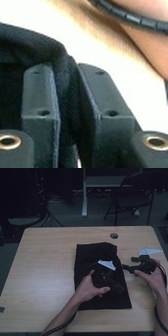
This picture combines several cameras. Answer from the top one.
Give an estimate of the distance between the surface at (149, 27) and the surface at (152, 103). 2.4 inches
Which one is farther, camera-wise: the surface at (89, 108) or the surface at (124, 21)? the surface at (124, 21)
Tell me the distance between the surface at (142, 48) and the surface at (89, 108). 8.1 inches
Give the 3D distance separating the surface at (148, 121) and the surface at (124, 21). 3.1 inches
